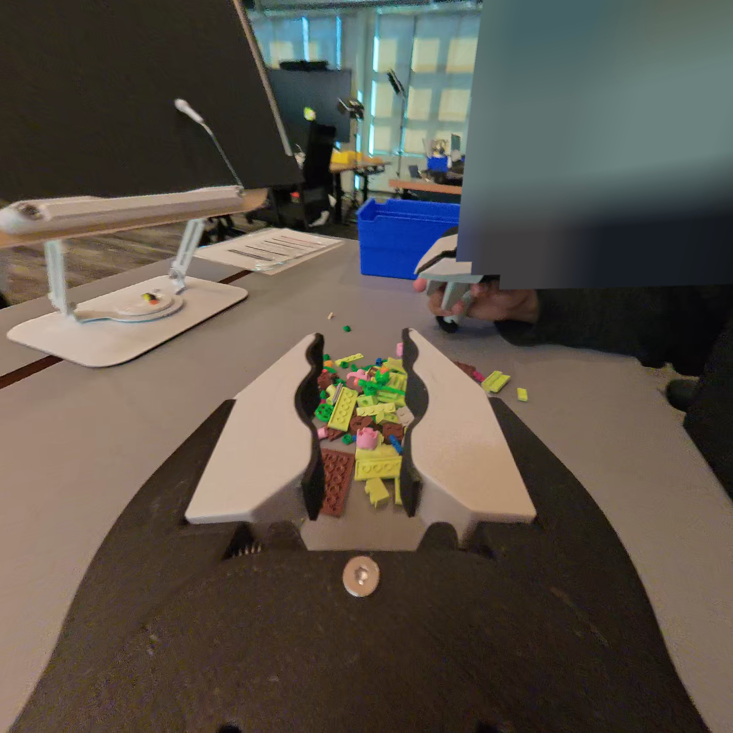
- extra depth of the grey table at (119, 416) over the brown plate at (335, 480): 3.9 cm
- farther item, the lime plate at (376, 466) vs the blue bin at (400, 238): The blue bin
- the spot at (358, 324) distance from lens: 41.0 cm
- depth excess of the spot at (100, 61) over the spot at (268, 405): 17.1 cm
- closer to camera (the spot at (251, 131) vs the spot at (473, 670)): The spot at (473, 670)
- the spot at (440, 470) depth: 7.2 cm
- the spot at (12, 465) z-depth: 21.1 cm
